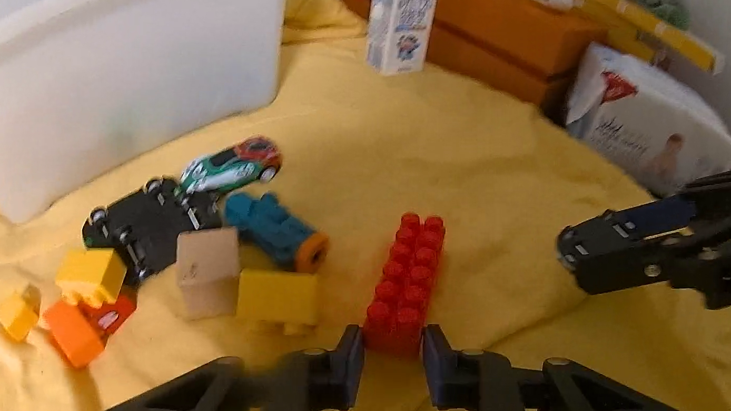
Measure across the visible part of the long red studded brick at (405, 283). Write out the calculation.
Real size ≈ 2.2 cm
Edges: (380, 277), (432, 290)
Size in the image = √((432 - 380)² + (290 - 277)²) = 54 px
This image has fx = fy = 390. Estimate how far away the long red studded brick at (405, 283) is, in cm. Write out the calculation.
Distance from the camera = focal length · real size / size in the image = 390 · 2.2 / 54 = 15.9 cm
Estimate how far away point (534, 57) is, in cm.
29.5
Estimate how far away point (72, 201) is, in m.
0.193
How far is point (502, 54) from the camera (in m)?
0.317
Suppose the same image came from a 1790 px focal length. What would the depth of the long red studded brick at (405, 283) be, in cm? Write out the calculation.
Distance from the camera = focal length · real size / size in the image = 1790 · 2.2 / 54 = 72.9 cm
